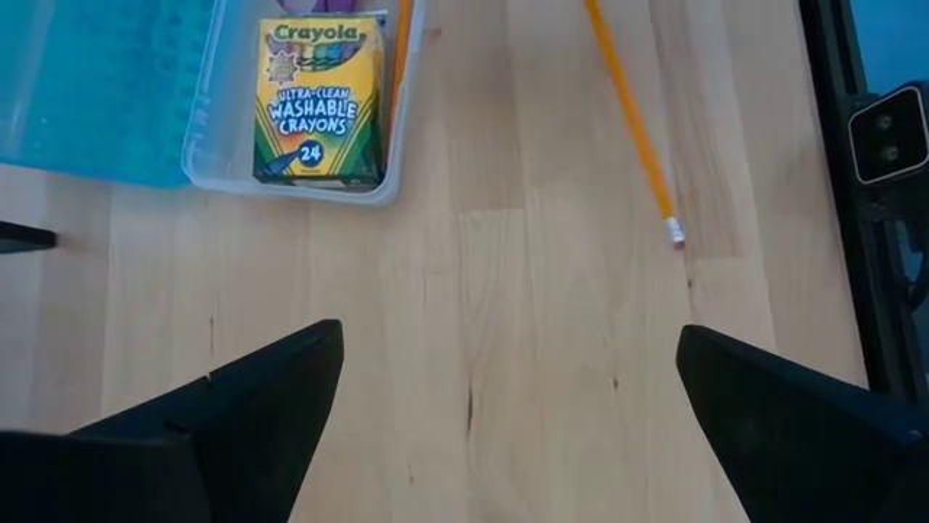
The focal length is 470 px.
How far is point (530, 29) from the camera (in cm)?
31.4
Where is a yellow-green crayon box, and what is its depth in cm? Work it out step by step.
Pixel: (321, 53)
Edge pixels: (255, 100), (379, 103)
Span in the image = √((379 - 255)² + (103 - 100)²) = 124 px
True span ≈ 7.4 cm
Depth = focal length · true span / span in the image = 470 · 7.4 / 124 = 28.0 cm
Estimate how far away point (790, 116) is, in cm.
29.2
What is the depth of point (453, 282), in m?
0.29
